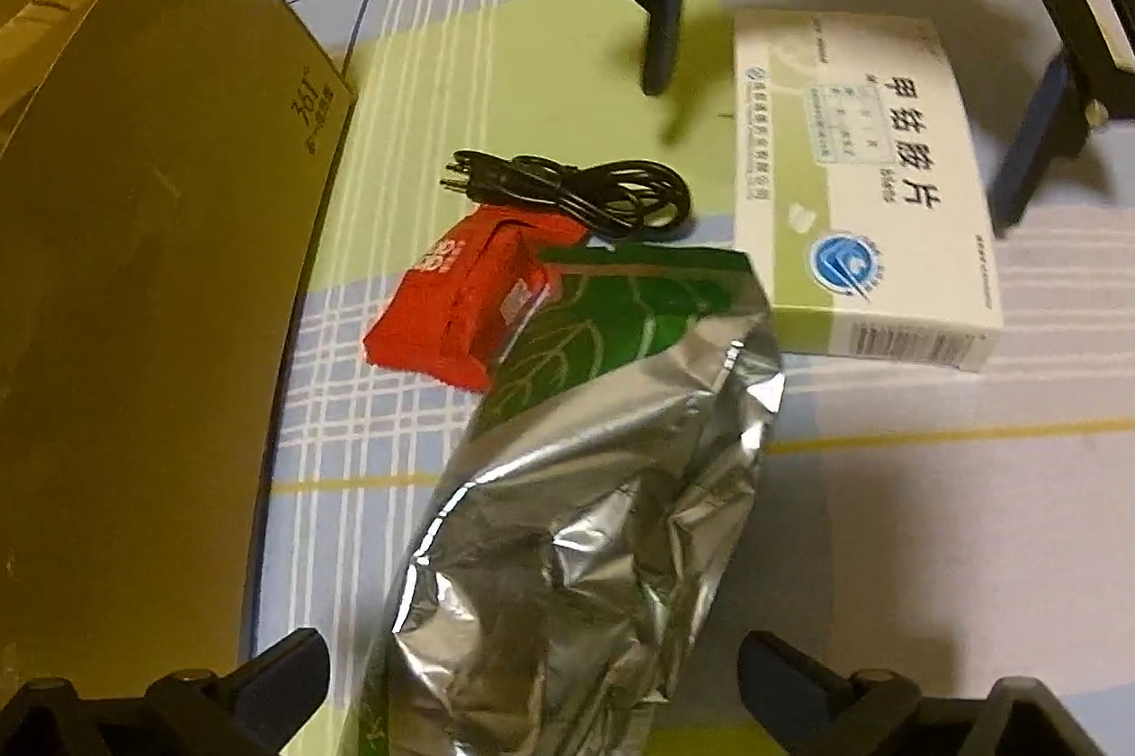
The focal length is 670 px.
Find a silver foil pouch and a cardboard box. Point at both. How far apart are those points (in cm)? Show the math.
Silver foil pouch: pixel (556, 583), depth ≈ 12.3 cm
Cardboard box: pixel (71, 279), depth ≈ 13.3 cm
Offset in the image plane ≈ 13.8 cm
Depth offset = 13.3 − 12.3 = 1.0 cm
Straight-line distance = √(offset in the image plane² + depth offset²) = √(13.8² + 1.0²) = 13.8 cm
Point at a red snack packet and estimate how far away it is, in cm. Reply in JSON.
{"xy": [456, 307], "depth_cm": 18.5}
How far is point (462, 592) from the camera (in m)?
0.125
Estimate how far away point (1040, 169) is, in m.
0.123
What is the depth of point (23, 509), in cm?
12.3
